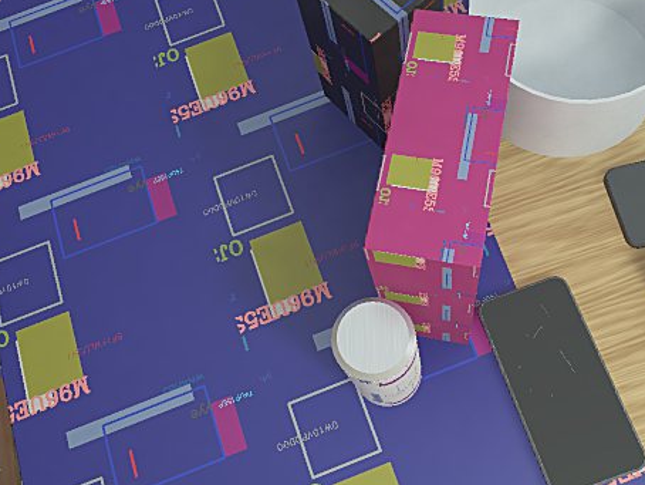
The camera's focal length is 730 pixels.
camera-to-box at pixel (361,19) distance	49 cm
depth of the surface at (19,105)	72 cm
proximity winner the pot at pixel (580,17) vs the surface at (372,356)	The surface at (372,356)
